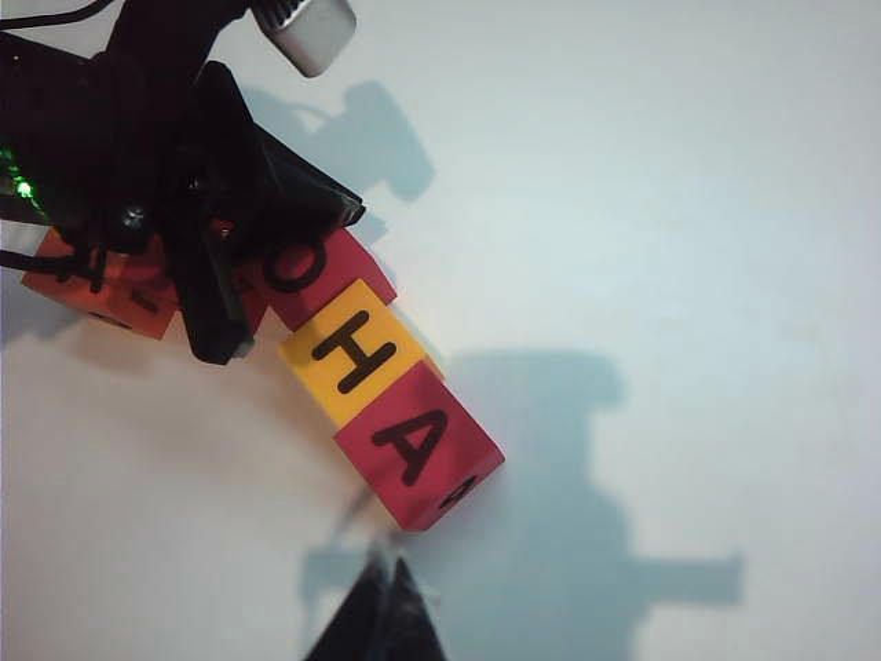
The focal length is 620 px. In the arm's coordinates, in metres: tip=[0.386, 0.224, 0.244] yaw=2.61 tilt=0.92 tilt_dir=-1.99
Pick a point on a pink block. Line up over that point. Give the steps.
Pink block: pixel (415, 444)
Where the gripper would land: (498, 568)
Offset right in the image ≈ -0.030 m
Offset up in the image ≈ 0.047 m
Image right, in the arm's axes = (cos(yaw), sin(yaw)) = (cos(2.61), sin(2.61)) = (-0.862, 0.507)
Image up, in the arm's axes = (-sin(yaw), cos(yaw)) = (-0.507, -0.862)
Move = offset right * image right + offset up * image up = -0.030 * (-0.862, 0.507) + 0.047 * (-0.507, -0.862) = (0.002, -0.056) m
Target = tip + move = (0.386, 0.224) + (0.002, -0.056) = (0.388, 0.168) m
Length of the move = sqrt(0.002^2 + (-0.056)^2) = 0.056 m
Lined up before the move (within 0.02 m)? 0.056 >= 0.02, so no
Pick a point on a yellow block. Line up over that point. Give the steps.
Yellow block: pixel (353, 350)
Where the gripper would land: (498, 568)
Offset right in the image ≈ -0.059 m
Offset up in the image ≈ 0.088 m
Image right, in the arm's axes = (cos(yaw), sin(yaw)) = (cos(2.61), sin(2.61)) = (-0.862, 0.507)
Image up, in the arm's axes = (-sin(yaw), cos(yaw)) = (-0.507, -0.862)
Move = offset right * image right + offset up * image up = -0.059 * (-0.862, 0.507) + 0.088 * (-0.507, -0.862) = (0.006, -0.106) m
Target = tip + move = (0.386, 0.224) + (0.006, -0.106) = (0.392, 0.118) m
Length of the move = sqrt(0.006^2 + (-0.106)^2) = 0.106 m
Lined up before the move (within 0.02 m)? 0.106 >= 0.02, so no
